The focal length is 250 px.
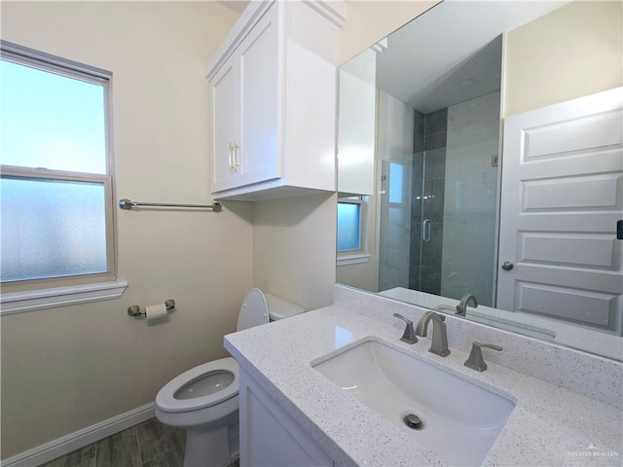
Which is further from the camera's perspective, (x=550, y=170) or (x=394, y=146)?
(x=394, y=146)

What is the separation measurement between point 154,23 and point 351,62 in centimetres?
126

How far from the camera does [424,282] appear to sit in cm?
102

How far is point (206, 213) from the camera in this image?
1746 mm

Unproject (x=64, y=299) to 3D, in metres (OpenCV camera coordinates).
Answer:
(-1.30, 0.35, 1.31)

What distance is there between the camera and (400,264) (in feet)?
3.73

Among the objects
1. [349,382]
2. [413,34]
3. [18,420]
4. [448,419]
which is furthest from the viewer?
[18,420]

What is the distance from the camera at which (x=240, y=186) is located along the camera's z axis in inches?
52.6

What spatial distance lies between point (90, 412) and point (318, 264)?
155 cm

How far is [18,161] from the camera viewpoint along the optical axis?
49.0 inches

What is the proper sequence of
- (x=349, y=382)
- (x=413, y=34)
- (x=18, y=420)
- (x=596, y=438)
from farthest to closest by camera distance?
1. (x=18, y=420)
2. (x=413, y=34)
3. (x=349, y=382)
4. (x=596, y=438)

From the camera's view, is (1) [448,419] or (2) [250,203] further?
(2) [250,203]

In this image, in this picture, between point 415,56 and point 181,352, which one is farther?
point 181,352

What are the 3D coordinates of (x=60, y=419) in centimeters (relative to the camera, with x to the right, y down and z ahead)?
(-134, 100, 133)

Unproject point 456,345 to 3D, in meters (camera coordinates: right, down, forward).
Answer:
(0.47, 0.37, 0.81)

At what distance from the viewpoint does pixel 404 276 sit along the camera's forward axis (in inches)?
43.2

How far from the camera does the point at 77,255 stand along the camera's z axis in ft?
4.58

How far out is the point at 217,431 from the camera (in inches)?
49.7

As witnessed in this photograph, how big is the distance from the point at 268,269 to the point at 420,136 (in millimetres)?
1255

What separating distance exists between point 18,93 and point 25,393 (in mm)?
1512

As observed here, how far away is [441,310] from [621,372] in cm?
41

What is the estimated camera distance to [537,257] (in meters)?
0.72

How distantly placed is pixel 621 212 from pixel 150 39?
2.23 meters
